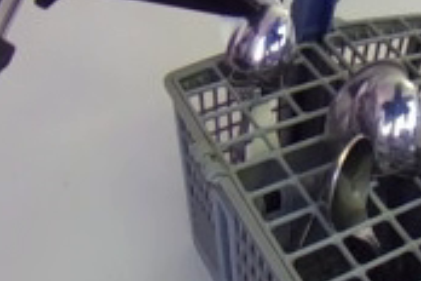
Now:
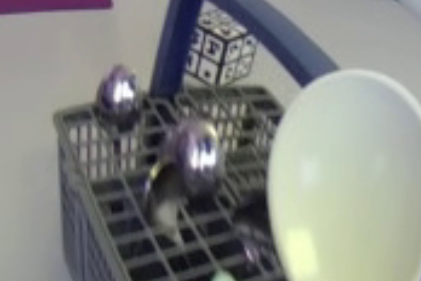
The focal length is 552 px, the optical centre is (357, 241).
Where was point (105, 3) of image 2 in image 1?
out of view
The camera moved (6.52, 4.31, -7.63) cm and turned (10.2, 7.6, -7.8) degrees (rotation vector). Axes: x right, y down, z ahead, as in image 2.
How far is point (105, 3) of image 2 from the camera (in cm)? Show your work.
In image 1: out of view, so can't triangulate
Estimated depth: about 61.8 cm
